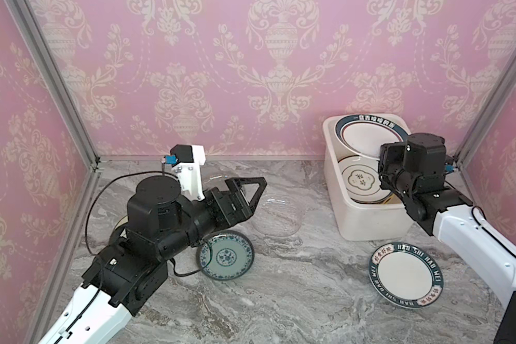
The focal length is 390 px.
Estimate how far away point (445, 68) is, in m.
1.027
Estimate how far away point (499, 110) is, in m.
1.093
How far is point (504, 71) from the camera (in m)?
1.021
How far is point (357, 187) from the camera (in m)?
1.120
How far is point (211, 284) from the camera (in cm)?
96.2
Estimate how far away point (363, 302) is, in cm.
93.3
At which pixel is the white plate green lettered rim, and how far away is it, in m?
(405, 274), 0.988 m
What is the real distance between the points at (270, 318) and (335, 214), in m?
0.354
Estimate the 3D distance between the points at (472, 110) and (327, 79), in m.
0.457
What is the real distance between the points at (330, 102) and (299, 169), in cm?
23.0
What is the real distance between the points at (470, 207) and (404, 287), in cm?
40.0
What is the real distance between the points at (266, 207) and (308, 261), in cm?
20.4
